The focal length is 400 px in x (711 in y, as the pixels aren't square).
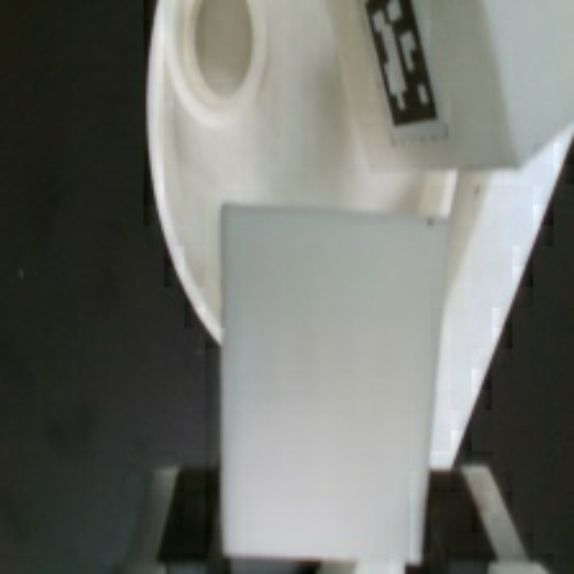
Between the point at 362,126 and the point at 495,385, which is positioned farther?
the point at 495,385

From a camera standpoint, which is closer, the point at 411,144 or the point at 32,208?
the point at 411,144

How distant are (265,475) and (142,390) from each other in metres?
0.11

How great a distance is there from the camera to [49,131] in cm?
15.8

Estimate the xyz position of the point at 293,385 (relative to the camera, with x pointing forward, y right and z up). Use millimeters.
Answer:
(74, 0, -11)

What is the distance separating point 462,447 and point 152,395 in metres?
0.14

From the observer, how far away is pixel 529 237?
138 mm

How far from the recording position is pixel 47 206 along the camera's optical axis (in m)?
0.16

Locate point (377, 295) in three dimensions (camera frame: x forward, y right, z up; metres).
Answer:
(0.072, 0.015, -0.001)

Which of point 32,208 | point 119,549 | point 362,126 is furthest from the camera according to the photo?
point 119,549

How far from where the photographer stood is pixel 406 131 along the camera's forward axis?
11.0 centimetres

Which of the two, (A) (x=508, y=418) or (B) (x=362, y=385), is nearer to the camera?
(B) (x=362, y=385)

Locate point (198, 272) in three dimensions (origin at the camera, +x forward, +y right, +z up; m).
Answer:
(0.143, -0.033, 0.002)

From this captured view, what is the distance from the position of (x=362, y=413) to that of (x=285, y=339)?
1.6 centimetres

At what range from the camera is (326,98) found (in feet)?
0.49

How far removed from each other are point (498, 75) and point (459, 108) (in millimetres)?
13

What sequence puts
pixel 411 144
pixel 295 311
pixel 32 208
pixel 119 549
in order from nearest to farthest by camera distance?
pixel 295 311, pixel 411 144, pixel 32 208, pixel 119 549

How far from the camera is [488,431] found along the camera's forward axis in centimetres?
17.8

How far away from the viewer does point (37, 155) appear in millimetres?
159

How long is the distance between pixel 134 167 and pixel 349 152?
0.08 metres

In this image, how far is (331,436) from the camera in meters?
0.07

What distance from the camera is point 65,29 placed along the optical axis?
0.15m
